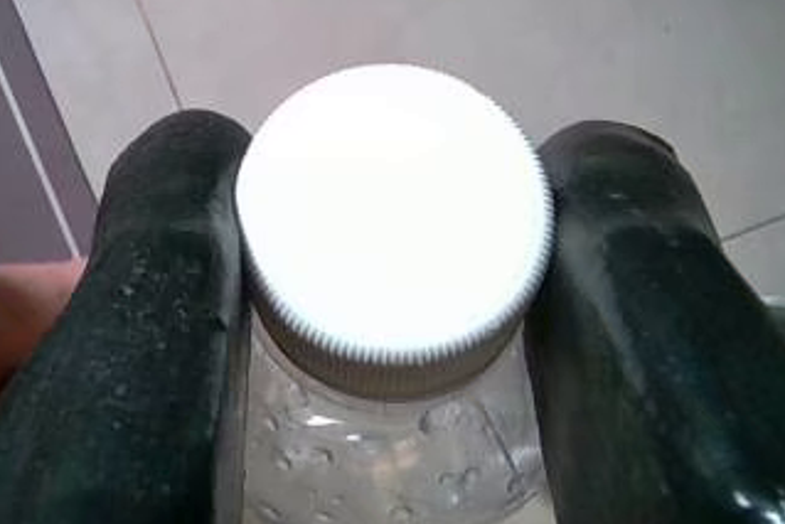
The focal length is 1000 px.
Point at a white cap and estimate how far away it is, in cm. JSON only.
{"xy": [392, 195], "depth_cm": 8.4}
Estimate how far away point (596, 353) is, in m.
0.070
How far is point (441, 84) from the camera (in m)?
0.090
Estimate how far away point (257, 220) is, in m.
0.083
